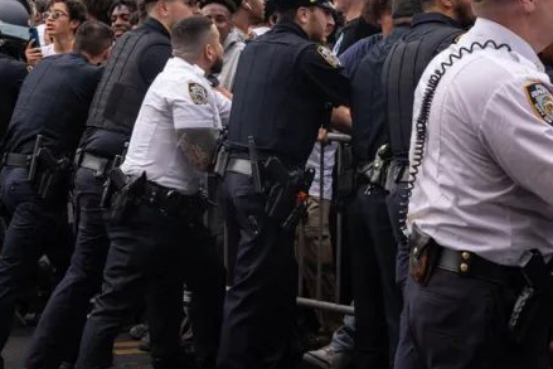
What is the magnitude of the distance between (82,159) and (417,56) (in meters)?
2.40

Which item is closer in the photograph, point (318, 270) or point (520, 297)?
point (520, 297)

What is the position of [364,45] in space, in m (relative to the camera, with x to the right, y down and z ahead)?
(0.48, -0.76, 8.59)

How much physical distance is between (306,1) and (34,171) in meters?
2.07

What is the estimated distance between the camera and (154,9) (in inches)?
340

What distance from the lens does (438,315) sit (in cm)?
452

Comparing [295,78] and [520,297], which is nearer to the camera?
[520,297]

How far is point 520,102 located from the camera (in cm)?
434

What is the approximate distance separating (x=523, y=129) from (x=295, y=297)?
3782 millimetres

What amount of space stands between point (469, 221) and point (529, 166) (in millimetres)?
263

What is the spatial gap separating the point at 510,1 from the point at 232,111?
3.43 meters

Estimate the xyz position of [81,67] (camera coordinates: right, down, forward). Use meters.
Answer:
(-1.12, -0.67, 9.03)

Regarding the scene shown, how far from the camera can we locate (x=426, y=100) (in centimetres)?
467

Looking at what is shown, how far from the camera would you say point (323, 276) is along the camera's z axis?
9.40 meters

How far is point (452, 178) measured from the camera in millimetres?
4527

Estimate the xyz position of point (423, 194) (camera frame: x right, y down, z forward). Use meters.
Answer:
(0.44, 0.03, 4.66)

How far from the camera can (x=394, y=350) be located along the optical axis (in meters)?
7.28

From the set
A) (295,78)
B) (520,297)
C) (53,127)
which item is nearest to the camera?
(520,297)

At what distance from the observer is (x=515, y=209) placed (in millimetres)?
4507

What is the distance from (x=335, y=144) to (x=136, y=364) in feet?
7.05

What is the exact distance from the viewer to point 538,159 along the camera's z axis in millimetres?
4322

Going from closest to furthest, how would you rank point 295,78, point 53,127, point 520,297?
point 520,297, point 295,78, point 53,127
